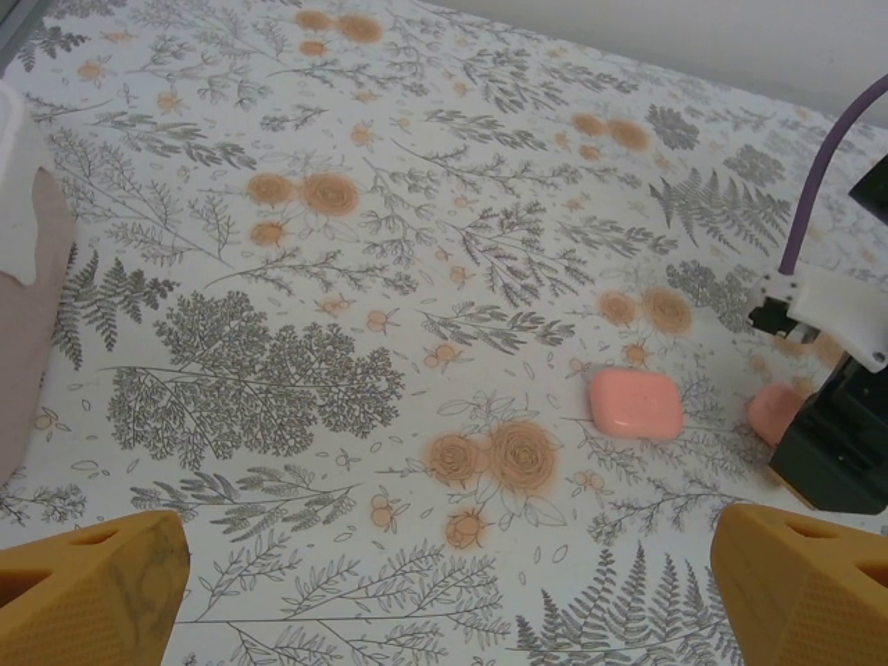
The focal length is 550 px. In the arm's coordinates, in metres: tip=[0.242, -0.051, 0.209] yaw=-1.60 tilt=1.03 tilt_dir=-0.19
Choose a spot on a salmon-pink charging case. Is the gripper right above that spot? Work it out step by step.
Salmon-pink charging case: at (636, 405)
Spot straight below the gripper: (344, 629)
Offset right in the image ≈ 0.166 m
Offset up in the image ≈ 0.123 m
Image right, in the arm's axes = (cos(yaw), sin(yaw)) = (cos(-1.60), sin(-1.60)) = (-0.029, -1.000)
Image up, in the arm's axes = (-sin(yaw), cos(yaw)) = (1.000, -0.029)
Move = offset right * image right + offset up * image up = 0.166 * (-0.029, -1.000) + 0.123 * (1.000, -0.029) = (0.118, -0.170) m
Goal = tip + move = (0.242, -0.051) + (0.118, -0.170) = (0.360, -0.221) m
Distance to move = sqrt(0.118^2 + (-0.170)^2) = 0.207 m
Lined up (within 0.02 m)? 0.207 >= 0.02, so no
